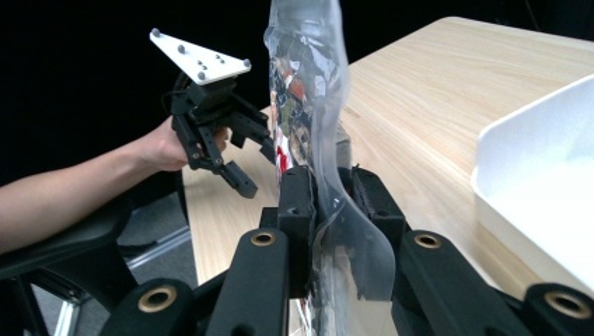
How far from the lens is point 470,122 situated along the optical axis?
0.374m

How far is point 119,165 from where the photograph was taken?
39.5 cm

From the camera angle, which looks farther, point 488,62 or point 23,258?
point 488,62

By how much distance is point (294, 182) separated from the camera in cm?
9.6

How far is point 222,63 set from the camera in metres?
0.301

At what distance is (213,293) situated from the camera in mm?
65

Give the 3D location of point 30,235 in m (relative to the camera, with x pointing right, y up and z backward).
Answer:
(-0.346, -0.089, -0.393)

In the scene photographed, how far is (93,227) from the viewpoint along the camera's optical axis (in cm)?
41.1

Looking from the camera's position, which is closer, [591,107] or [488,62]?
[591,107]

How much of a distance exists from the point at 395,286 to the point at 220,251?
31.3 cm

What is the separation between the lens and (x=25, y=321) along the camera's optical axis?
3.241ft

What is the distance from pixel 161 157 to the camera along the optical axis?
37.8 cm

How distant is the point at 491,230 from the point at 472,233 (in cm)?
1.7

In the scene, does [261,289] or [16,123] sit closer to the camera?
[261,289]

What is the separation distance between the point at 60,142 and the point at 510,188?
110.7 cm

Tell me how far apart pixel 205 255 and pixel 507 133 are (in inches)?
12.94

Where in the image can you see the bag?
[308, 90]

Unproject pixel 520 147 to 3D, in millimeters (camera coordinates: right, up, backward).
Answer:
(190, 17, -257)
